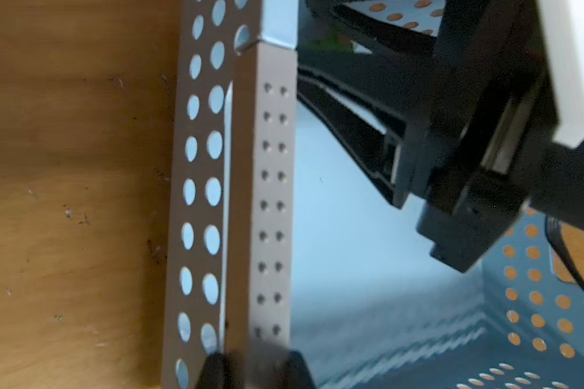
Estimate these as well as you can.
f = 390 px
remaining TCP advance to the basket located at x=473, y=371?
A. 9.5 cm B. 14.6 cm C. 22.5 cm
A
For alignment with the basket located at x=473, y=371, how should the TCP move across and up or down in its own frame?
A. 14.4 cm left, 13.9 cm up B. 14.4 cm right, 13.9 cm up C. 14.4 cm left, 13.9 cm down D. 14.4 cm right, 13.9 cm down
D
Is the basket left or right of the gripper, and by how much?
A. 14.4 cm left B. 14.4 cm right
B
